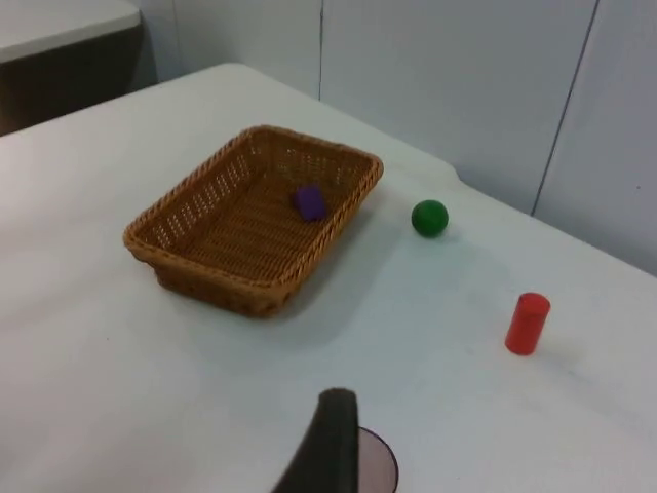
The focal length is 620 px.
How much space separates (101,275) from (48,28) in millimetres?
763

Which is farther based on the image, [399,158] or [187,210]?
[399,158]

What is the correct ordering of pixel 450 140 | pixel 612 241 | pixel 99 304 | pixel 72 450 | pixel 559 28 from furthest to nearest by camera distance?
pixel 450 140, pixel 612 241, pixel 559 28, pixel 99 304, pixel 72 450

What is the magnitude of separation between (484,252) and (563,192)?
151mm

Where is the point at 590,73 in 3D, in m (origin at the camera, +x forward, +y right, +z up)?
(0.713, 0.297, 0.216)

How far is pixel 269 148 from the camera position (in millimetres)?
844

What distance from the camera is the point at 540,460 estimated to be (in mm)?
532

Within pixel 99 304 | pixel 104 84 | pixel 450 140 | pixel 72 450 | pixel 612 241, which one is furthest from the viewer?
pixel 104 84

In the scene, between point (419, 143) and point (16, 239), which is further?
point (419, 143)

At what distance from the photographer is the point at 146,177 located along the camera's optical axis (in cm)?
84.0

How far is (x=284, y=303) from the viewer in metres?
0.658

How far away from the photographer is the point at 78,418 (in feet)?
1.783

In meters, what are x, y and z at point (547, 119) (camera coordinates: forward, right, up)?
(0.778, 0.272, 0.179)

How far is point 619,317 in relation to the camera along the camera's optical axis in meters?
0.674

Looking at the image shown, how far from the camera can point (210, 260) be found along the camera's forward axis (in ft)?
2.317

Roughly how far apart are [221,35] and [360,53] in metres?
0.355

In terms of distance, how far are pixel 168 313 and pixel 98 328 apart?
6.9 cm

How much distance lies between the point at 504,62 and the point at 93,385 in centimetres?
60.2

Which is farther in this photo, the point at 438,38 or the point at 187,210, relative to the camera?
the point at 438,38

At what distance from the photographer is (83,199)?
31.22 inches

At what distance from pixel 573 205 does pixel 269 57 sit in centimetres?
58.7

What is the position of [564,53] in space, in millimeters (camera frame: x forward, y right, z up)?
(724, 271, 242)

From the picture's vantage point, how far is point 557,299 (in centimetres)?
69.3
